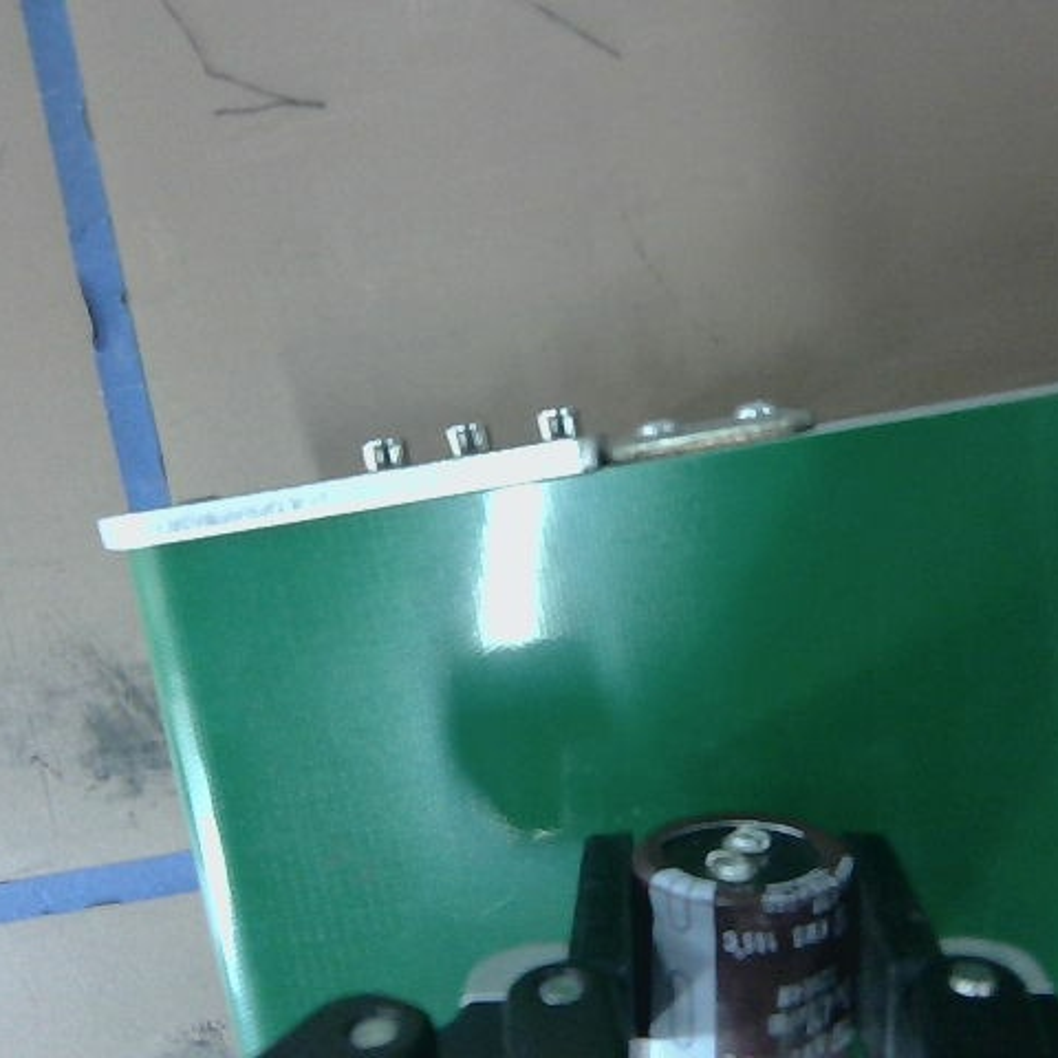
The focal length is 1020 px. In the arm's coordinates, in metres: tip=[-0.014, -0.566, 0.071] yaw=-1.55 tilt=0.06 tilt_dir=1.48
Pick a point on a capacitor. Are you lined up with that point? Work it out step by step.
Capacitor: at (741, 922)
Going straight down, the gripper lands at: (732, 898)
Gap right in the picture ≈ 0.001 m
Gap up in the picture ≈ 0.010 m (as if seen from straight overhead; perspective puts the point's pixel below the landing spot)
Picture right, in the arm's axes = (cos(yaw), sin(yaw)) = (cos(-1.55), sin(-1.55)) = (0.021, -1.000)
Picture up, in the arm's axes = (-sin(yaw), cos(yaw)) = (1.000, 0.021)
Move = gap right × picture right + gap up × picture up = 0.001 × (0.021, -1.000) + 0.010 × (1.000, 0.021) = (0.010, -0.001) m
New position = tip + move = (-0.014, -0.566) + (0.010, -0.001) = (-0.004, -0.567) m
Length of the move = √(0.010² + (-0.001)²) = 0.010 m
Lined up (within 0.02 m)? 0.010 < 0.02, so yes
